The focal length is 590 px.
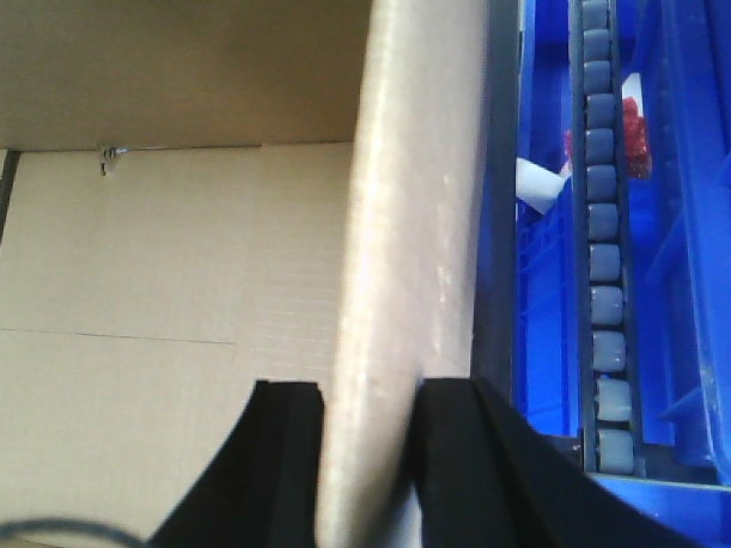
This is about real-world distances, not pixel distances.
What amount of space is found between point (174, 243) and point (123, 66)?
0.371 ft

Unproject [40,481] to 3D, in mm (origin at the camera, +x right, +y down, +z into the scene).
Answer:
(-192, 123, 358)

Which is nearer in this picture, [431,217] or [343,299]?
[343,299]

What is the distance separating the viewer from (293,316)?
0.340m

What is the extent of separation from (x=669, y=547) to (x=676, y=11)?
39.8cm

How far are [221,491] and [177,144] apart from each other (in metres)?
0.336

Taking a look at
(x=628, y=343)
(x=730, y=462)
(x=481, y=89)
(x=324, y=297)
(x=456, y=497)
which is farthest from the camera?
(x=628, y=343)

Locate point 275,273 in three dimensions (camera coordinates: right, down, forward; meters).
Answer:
(-0.053, -0.001, 0.349)

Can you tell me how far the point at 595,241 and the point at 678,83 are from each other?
0.141 m

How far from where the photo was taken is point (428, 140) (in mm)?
116

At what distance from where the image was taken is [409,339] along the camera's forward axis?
0.107 meters

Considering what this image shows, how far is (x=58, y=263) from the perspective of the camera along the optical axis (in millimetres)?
391

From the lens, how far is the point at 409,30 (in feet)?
0.341

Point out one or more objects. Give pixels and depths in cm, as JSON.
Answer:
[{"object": "blue bin", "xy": [698, 229], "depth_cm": 28.9}]

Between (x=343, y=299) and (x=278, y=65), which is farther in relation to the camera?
(x=278, y=65)

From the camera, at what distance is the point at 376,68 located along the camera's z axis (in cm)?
9.6

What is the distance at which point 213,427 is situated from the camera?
13.27 inches

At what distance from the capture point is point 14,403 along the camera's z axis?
375mm
